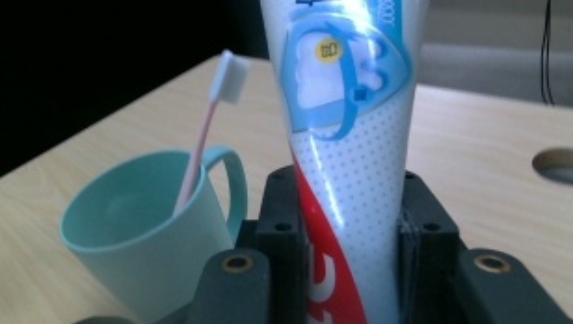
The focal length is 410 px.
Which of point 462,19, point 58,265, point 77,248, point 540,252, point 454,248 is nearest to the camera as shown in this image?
point 454,248

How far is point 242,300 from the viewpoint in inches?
2.38

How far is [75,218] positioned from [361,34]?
0.223m

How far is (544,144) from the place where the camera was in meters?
0.330

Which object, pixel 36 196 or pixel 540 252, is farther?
pixel 36 196

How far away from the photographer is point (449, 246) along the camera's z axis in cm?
7.5

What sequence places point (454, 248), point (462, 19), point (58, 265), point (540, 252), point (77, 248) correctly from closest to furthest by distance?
point (454, 248), point (77, 248), point (540, 252), point (58, 265), point (462, 19)

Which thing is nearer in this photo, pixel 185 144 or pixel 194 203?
pixel 194 203

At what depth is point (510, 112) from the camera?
37.5 cm

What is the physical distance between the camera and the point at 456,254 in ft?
0.247

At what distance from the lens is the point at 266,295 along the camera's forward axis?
6.2 centimetres

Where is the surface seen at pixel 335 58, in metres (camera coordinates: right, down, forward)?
(0.010, -0.020, 0.078)

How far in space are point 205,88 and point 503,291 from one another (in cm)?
57.2

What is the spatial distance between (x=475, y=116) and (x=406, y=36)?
34.6cm

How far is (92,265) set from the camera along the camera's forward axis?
211 mm

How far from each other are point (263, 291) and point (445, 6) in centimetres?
147.9

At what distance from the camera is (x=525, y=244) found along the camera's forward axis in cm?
25.7

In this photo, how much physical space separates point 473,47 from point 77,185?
1309 millimetres

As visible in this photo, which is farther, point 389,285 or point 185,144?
point 185,144

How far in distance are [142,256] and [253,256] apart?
0.152m

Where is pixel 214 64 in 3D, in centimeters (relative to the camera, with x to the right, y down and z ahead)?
(-11.6, -15.9, 66.9)

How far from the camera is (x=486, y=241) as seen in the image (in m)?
0.267

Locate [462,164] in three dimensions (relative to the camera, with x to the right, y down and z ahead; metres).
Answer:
(0.148, 0.002, 0.334)
